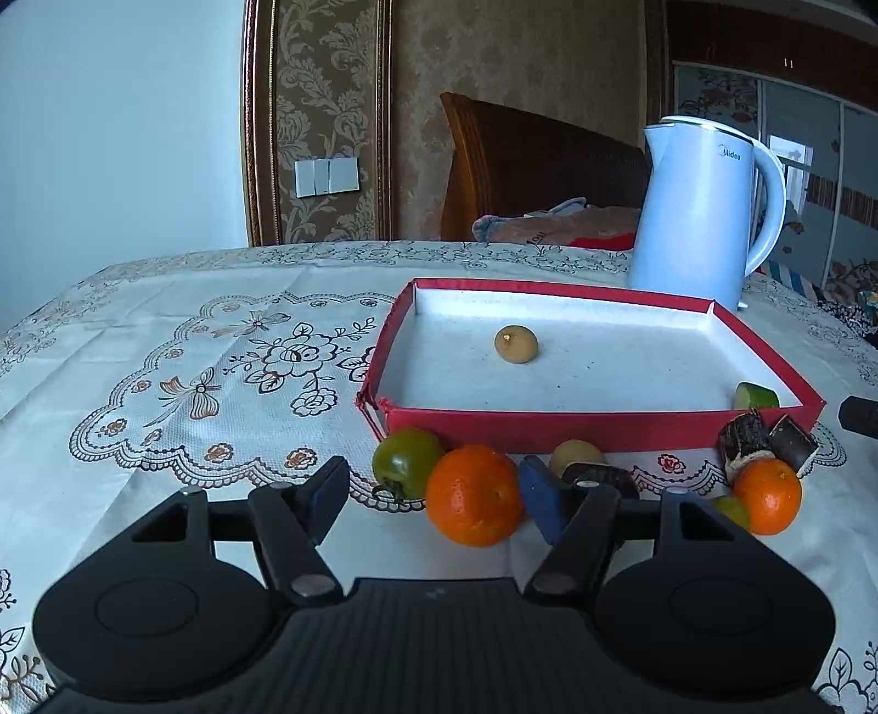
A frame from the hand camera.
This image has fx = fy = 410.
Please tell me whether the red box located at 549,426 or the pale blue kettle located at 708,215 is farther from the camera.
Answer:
The pale blue kettle sits farther back.
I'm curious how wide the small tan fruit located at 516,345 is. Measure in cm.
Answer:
Somewhere near 3.4cm.
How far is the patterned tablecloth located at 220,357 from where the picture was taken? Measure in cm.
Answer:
The patterned tablecloth located at 220,357 sits about 30.6cm away.
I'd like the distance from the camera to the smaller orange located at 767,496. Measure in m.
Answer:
Close to 0.149m.
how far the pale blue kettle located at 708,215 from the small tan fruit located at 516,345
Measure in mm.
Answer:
My estimate is 288mm.
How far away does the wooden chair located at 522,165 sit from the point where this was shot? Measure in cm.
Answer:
It's about 131.5cm away.
